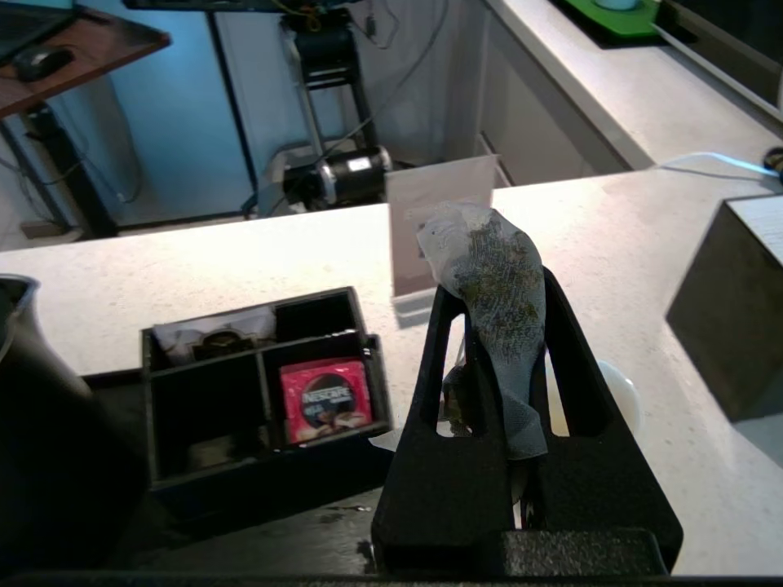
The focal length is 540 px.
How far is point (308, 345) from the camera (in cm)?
42.1
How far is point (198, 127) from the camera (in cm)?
175.7
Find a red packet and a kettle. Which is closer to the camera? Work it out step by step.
Red packet: at (325, 384), depth ≈ 42.8 cm
Kettle: at (36, 470), depth ≈ 31.6 cm
Compare the depths: 31.6 < 42.8
Closer to the camera: kettle
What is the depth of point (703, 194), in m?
0.709
